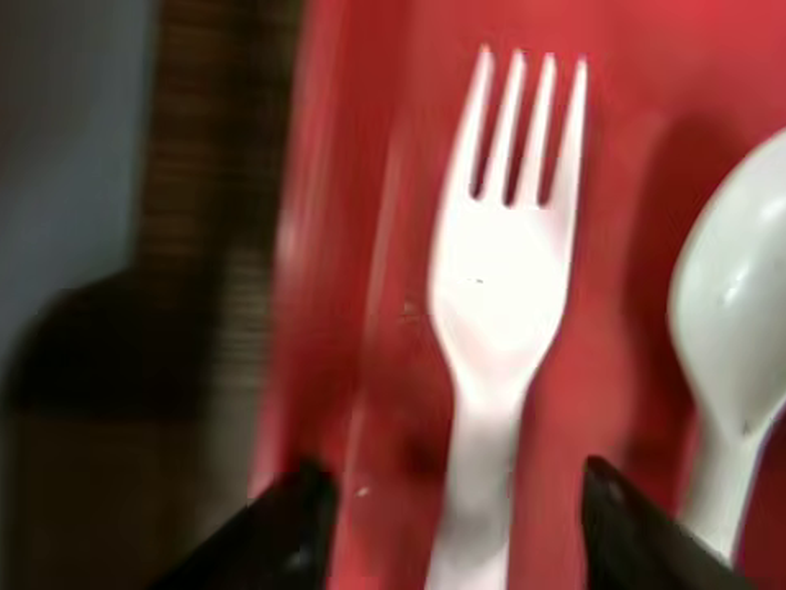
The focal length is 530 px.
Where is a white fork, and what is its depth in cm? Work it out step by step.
Pixel: (501, 248)
Endpoints: (432, 314), (555, 330)
Apparent size = √((555 - 432)² + (330 - 314)²) = 124 px
Real size ≈ 2.3 cm
Distance from the camera = focal length × real size / apparent size = 530 × 2.3 / 124 = 9.8 cm
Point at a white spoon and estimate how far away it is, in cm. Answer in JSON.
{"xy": [768, 254], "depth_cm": 9.4}
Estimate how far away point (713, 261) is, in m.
0.10
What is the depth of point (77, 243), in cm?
9.8
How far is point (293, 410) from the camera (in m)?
0.10
